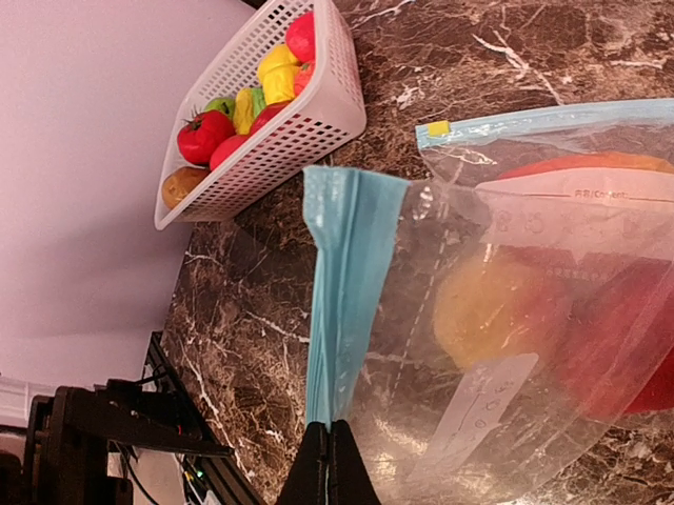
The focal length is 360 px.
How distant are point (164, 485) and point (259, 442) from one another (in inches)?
13.08

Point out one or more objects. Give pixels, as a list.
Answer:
- blue zipper strip (342, 274)

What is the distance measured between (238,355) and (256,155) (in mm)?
243

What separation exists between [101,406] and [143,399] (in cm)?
40.1

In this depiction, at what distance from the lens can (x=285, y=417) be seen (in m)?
0.344

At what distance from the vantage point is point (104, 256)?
1.877ft

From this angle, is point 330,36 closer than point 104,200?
Yes

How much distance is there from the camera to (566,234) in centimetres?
12.5

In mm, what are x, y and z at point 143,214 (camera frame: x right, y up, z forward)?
(-338, 72, 604)

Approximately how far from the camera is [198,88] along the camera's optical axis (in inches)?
20.75

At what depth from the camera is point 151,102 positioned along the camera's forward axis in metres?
0.563

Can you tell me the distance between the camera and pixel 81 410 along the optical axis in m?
0.126

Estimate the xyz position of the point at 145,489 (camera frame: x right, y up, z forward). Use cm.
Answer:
(-37.5, -49.0, 57.1)

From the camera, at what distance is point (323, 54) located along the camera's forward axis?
26.2cm

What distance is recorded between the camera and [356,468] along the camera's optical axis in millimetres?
69

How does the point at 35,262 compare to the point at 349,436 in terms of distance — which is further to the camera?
the point at 35,262

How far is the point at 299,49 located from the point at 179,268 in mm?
479

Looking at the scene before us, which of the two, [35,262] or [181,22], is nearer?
[35,262]
